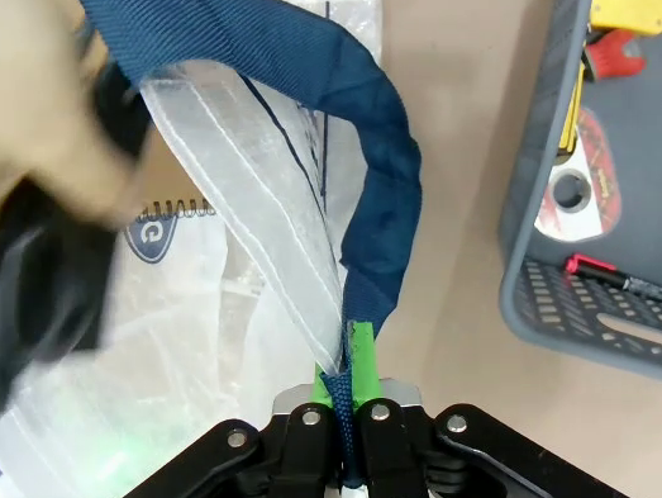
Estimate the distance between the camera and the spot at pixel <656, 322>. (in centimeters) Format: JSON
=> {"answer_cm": 26.4}
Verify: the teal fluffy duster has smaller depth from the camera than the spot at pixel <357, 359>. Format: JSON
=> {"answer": null}
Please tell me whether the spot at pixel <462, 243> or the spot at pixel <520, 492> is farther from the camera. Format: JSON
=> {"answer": "spot at pixel <462, 243>"}
